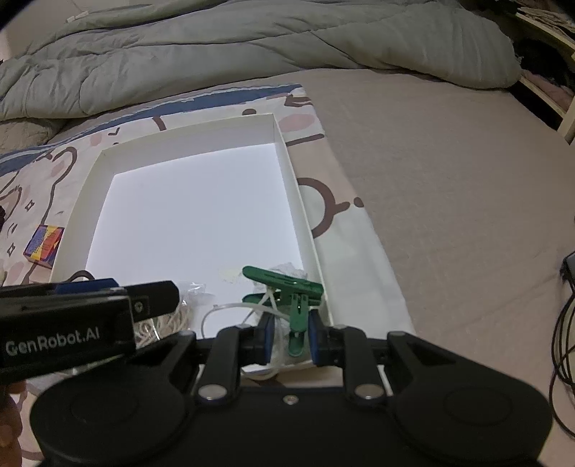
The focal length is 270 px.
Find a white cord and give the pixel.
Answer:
(235, 305)

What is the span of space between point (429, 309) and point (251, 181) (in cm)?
25.9

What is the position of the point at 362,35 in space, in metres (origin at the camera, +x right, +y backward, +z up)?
(0.176, -0.504, 0.547)

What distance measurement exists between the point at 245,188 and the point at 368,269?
0.586 ft

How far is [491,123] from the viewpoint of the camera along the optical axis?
1.573 feet

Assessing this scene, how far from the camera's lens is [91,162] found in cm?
35.6

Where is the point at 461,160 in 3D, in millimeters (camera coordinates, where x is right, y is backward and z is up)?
(295, -384, 156)

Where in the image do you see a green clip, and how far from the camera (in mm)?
(287, 287), 143 mm

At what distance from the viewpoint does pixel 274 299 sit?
0.145 metres

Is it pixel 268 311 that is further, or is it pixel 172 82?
pixel 172 82

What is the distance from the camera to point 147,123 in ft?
1.309

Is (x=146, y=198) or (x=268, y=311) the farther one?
(x=146, y=198)

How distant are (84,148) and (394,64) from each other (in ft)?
2.541

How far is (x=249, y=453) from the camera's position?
38 millimetres

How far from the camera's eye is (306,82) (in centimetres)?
51.9

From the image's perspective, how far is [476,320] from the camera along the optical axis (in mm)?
237

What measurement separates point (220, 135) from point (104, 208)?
0.652 ft

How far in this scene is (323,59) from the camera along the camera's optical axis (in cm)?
55.0

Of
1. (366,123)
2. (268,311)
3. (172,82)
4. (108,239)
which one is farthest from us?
(172,82)
